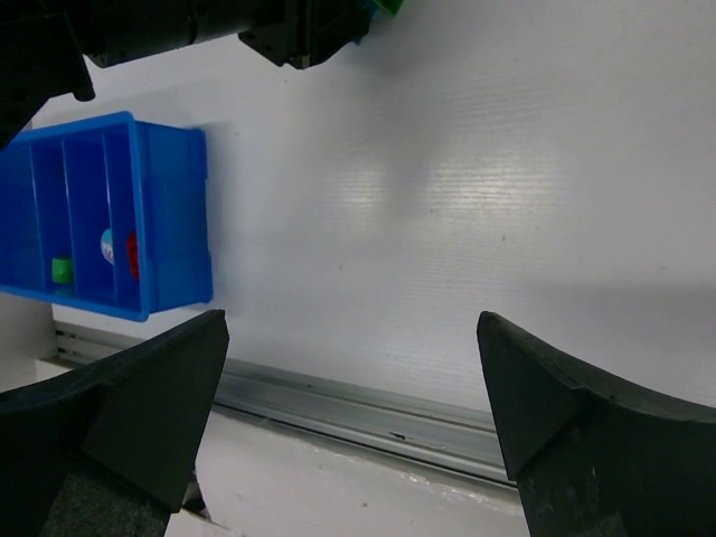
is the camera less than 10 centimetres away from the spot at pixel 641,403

yep

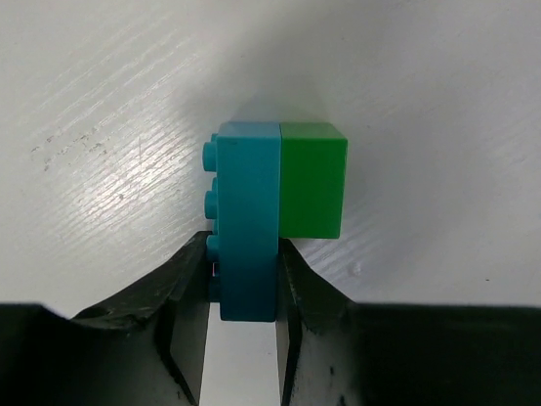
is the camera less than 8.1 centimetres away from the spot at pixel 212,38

nope

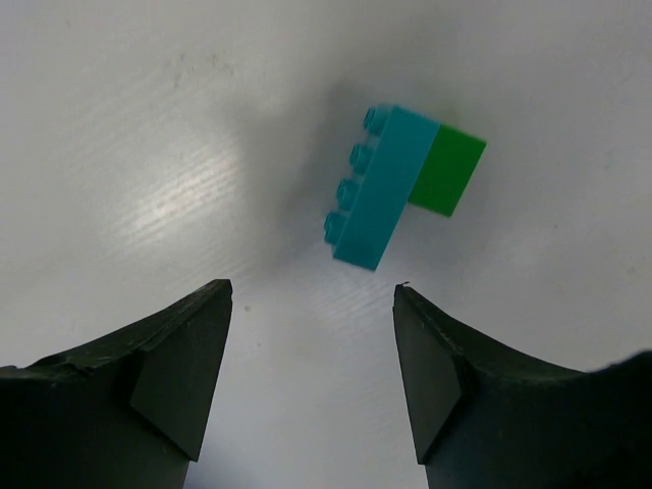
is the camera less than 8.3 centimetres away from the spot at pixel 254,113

nope

